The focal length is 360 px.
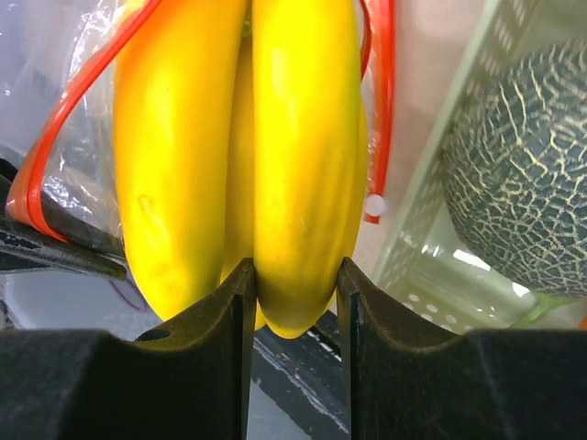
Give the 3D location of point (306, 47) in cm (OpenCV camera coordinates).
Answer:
(0.2, -5.0, 10.1)

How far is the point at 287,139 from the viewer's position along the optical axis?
0.107 meters

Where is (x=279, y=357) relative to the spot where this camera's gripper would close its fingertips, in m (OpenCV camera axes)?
(-0.021, 0.128, 0.242)

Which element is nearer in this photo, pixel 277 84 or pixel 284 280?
pixel 277 84

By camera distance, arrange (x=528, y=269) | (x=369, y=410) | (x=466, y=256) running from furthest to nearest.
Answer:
(x=466, y=256)
(x=528, y=269)
(x=369, y=410)

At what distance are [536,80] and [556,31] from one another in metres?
0.111

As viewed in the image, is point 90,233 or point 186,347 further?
point 90,233

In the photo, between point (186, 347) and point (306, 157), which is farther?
point (306, 157)

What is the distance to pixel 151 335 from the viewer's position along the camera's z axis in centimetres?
7.1

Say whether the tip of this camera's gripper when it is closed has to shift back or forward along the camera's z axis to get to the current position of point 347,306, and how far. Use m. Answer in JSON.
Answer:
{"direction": "back", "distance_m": 0.038}

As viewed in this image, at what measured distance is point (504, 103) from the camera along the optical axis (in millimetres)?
143

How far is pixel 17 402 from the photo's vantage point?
1.21 inches

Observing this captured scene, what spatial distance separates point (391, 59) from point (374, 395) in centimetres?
24.3

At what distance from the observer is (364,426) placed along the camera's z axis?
8.6 cm

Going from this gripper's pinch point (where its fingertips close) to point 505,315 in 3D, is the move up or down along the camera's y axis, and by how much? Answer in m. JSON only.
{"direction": "down", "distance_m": 0.050}

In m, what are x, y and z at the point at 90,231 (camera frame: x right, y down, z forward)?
(-0.071, 0.002, 0.120)

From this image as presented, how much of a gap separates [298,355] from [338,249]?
28.1 centimetres

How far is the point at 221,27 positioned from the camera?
106 mm

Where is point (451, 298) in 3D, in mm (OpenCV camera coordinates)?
(117, 57, 276)

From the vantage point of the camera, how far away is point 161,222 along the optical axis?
0.118m

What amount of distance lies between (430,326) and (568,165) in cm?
9.1

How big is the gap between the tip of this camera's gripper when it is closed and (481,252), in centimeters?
9.1

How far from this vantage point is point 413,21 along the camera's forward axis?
0.250m

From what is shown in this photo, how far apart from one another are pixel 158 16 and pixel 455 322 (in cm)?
25.9

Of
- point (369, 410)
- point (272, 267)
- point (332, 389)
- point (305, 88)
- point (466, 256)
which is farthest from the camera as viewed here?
point (332, 389)

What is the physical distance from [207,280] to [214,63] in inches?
2.90

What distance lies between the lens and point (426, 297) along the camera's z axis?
0.278 metres
